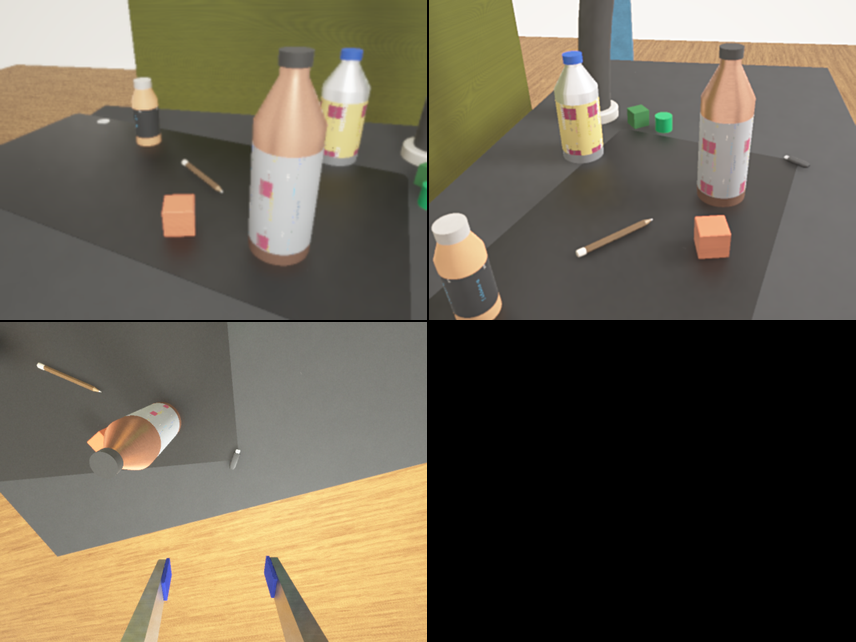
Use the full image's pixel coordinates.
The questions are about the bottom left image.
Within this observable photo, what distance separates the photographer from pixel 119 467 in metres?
0.233

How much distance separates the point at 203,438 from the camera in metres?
0.429

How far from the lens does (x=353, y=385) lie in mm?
367

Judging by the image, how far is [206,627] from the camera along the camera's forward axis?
91.07 inches

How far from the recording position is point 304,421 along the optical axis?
0.400 m

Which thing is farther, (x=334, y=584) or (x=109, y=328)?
(x=334, y=584)

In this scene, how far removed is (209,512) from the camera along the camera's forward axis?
0.509 m

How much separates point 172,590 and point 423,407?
218.8cm

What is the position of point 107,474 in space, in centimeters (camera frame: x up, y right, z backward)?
(0.8, -11.2, -23.3)

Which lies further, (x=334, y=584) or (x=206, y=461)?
(x=334, y=584)

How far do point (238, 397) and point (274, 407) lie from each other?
0.067 m

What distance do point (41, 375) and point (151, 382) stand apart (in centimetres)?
20.4

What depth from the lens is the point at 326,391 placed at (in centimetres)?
37.5

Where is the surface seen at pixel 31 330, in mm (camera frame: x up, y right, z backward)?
(253, -304, -369)

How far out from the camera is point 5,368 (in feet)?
1.313

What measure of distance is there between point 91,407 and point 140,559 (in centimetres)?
176.2

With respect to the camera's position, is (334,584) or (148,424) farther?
(334,584)
